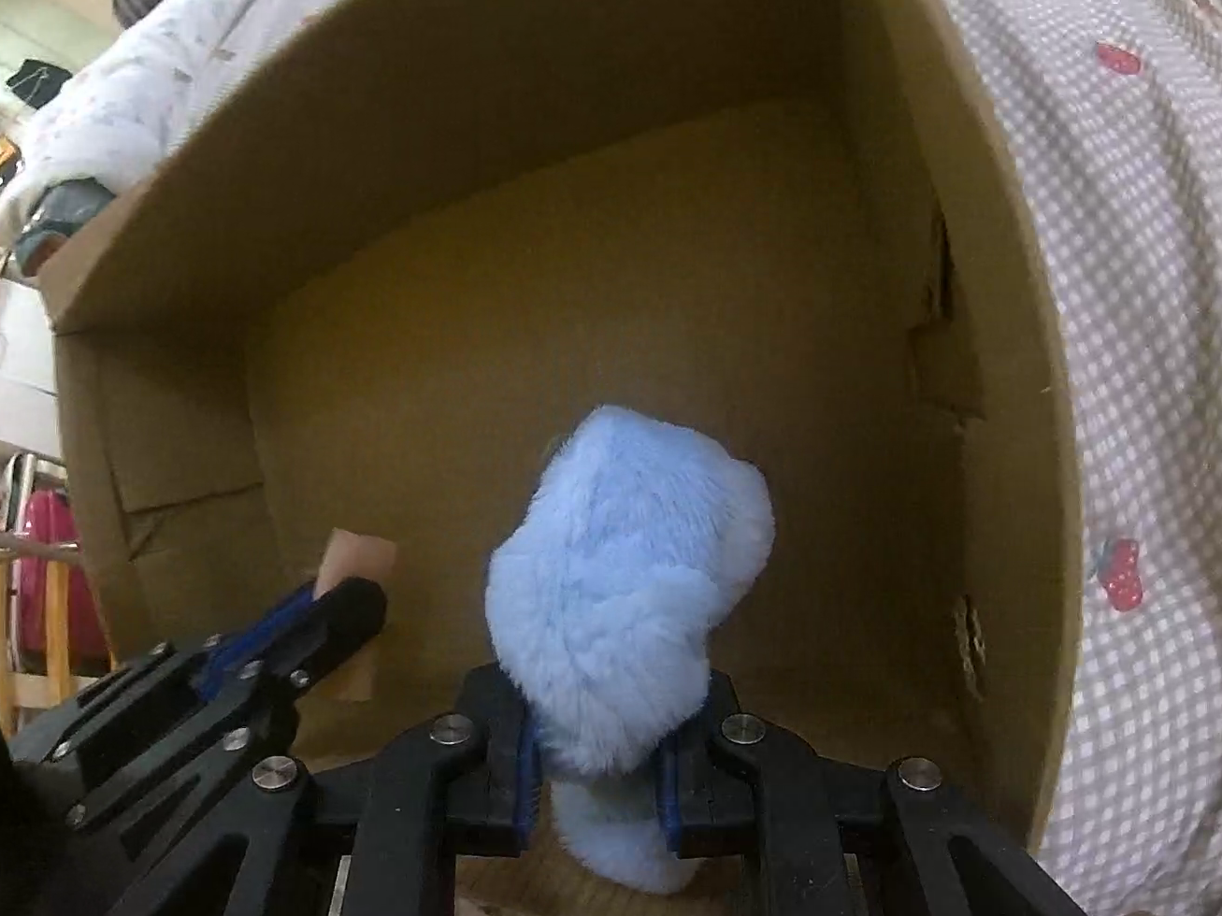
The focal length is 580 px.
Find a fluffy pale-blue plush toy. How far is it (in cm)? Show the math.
Position in the image: (643, 535)
Opposite edges: (486, 614), (708, 667)
Apparent size = sqrt((708 - 486)**2 + (667 - 614)**2) = 228 px
True size ~ 3.7 cm
Distance from the camera = focal length * true size / apparent size = 580 * 3.7 / 228 = 9.4 cm
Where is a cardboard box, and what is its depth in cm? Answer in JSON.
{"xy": [664, 142], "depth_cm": 15.4}
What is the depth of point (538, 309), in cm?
17.9
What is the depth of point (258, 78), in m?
0.083
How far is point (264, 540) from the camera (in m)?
0.243
